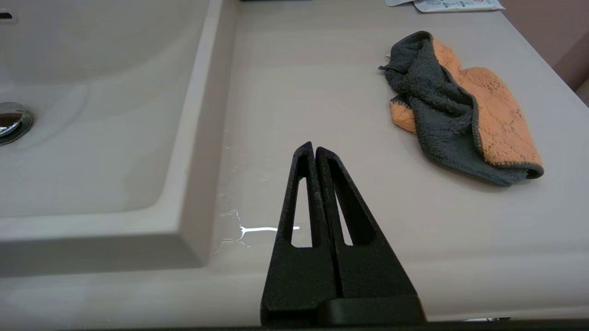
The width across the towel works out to 174 mm.
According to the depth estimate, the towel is 271 mm from the camera.
